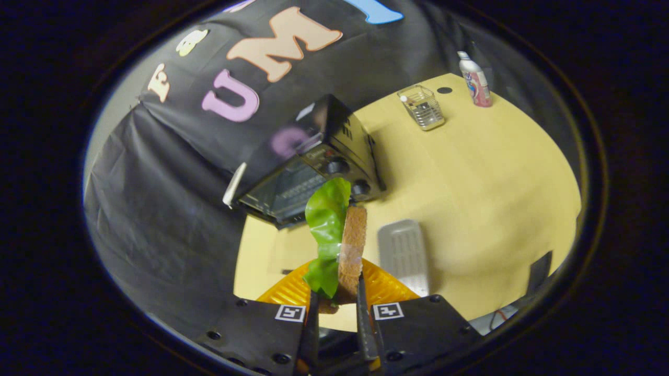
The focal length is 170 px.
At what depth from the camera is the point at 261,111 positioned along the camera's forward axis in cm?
64.9

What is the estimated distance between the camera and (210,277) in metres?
0.770

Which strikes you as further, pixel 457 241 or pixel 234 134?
pixel 234 134

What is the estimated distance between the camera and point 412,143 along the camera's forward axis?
402 mm

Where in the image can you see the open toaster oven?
(313,172)

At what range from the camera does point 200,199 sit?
869mm

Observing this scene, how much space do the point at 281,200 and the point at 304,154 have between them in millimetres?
245

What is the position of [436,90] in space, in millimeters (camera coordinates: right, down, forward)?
(361, -443, 432)

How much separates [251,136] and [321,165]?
29.15 inches

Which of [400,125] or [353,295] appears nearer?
[353,295]

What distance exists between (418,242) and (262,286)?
0.495 meters

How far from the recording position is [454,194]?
0.882 feet

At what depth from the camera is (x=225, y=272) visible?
86.5cm

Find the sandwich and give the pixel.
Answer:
(342,245)

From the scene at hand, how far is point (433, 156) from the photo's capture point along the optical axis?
13.49 inches

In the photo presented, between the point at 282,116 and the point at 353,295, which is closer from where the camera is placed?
the point at 353,295

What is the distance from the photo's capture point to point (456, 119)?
13.49 inches

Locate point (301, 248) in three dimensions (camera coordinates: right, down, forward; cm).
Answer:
(-9.8, 16.6, 43.3)

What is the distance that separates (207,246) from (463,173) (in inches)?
52.35
